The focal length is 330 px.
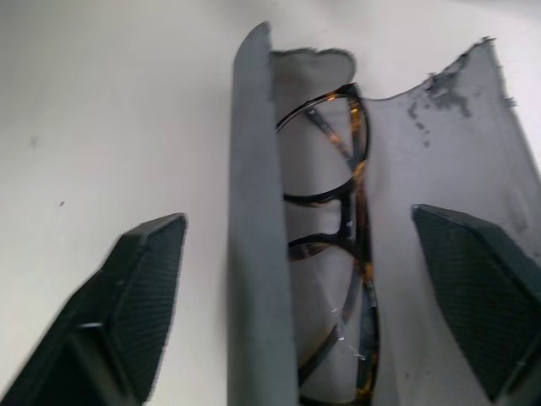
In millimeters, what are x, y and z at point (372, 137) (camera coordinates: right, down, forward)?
(50, -30, 160)

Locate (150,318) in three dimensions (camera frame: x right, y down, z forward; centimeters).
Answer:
(-2.5, 2.5, 7.1)

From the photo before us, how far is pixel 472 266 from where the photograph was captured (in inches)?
2.85

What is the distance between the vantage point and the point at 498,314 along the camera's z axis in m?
0.07

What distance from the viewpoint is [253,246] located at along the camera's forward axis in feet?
0.32

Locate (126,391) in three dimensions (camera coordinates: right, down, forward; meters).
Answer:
(-0.027, 0.037, 0.063)

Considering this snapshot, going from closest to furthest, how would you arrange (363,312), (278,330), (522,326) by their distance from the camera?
(522,326) < (278,330) < (363,312)

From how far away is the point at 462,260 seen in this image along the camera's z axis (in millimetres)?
76

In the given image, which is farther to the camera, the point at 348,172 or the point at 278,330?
the point at 348,172

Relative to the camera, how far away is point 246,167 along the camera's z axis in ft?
0.36

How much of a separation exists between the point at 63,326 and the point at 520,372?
8.2 cm

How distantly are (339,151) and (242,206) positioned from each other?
70 mm

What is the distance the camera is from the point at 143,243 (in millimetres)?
71

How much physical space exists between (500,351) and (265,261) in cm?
5.5

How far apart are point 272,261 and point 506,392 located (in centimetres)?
5.6

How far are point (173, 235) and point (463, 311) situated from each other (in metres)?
0.07

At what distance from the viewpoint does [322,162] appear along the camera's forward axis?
6.05 inches

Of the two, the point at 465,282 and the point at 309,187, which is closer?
the point at 465,282

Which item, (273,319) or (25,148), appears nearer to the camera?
(273,319)

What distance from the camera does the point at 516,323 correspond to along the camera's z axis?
0.06m

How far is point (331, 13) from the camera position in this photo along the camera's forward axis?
199 mm

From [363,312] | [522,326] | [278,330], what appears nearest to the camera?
[522,326]
